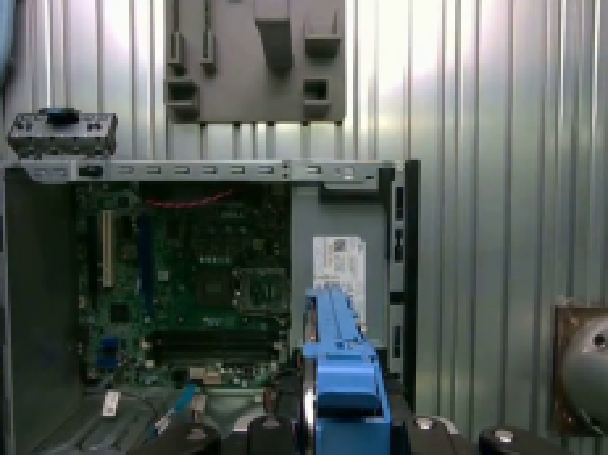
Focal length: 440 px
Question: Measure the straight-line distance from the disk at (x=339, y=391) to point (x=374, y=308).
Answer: 248 millimetres

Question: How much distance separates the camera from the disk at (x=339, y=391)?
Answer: 119 millimetres

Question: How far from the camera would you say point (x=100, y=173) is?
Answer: 344 millimetres

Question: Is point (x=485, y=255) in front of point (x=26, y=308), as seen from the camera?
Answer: no

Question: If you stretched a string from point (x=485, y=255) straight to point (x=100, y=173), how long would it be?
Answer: 422 millimetres

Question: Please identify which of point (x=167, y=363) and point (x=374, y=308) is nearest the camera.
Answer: point (x=374, y=308)

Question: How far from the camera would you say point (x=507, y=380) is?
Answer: 524 millimetres

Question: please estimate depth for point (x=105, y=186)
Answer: 498 millimetres

